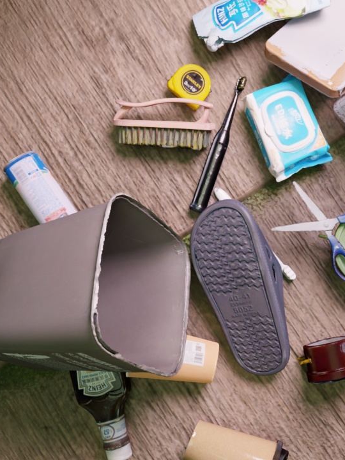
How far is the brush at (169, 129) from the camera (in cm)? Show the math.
Edge pixels: (113, 117), (215, 125)
Physical size parallel to the image plane: about 14.7 cm
Size in the image = sqrt((215 - 113)^2 + (125 - 117)^2) = 102 px
Focal length: about 590 px
Depth = focal length * physical size / size in the image = 590 * 14.7 / 102 = 85.0 cm
